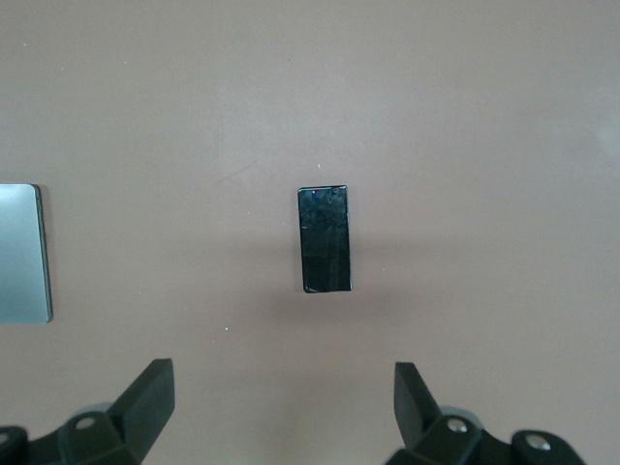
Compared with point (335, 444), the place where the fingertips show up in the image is higher.
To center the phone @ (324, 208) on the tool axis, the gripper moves 1.2 inches right and 2.0 inches up.
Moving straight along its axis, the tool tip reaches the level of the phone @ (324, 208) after 15.4 inches.
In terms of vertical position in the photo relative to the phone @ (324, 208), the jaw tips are further down.
